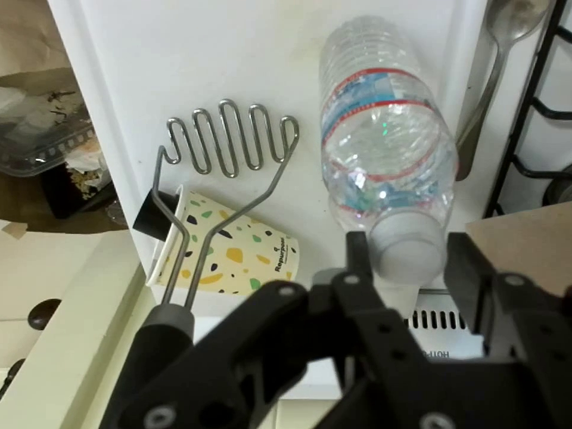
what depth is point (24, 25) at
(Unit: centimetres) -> Its depth is about 48.5 centimetres.
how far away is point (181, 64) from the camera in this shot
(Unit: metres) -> Close to 0.324 metres.
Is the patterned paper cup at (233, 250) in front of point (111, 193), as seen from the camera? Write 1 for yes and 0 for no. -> 1
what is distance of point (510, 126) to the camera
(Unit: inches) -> It's roughly 14.9 inches from the lens.
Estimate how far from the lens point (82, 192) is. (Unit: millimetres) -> Roughly 656 millimetres from the viewpoint.
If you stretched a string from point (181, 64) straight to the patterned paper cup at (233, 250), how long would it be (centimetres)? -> Around 14.2 centimetres, point to point.
